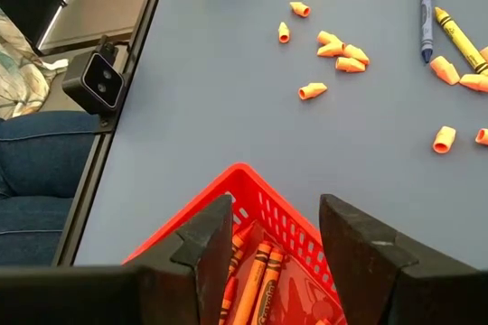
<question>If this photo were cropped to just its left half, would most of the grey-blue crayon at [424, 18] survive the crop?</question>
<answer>No</answer>
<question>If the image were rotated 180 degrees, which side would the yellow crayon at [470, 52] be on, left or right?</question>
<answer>Left</answer>
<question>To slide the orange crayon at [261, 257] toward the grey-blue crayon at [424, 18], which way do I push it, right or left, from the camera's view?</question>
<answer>Right</answer>
